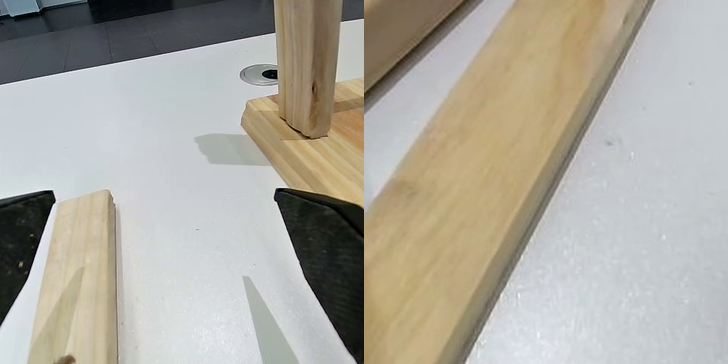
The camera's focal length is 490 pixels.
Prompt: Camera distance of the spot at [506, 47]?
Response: 11.1 centimetres

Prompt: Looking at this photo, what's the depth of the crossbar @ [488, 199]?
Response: 9.6 centimetres

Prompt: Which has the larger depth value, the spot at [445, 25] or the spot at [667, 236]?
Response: the spot at [445, 25]

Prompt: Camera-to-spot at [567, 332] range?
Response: 9.8 centimetres

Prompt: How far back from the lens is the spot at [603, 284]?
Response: 10.1 centimetres

